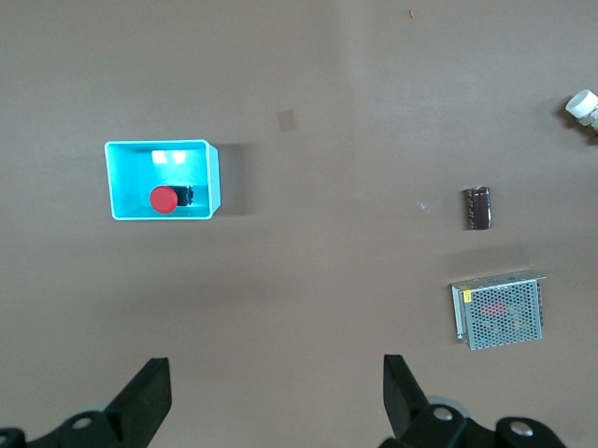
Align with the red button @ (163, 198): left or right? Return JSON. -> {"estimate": "left"}
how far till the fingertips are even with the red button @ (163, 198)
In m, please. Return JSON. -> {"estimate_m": 0.337}
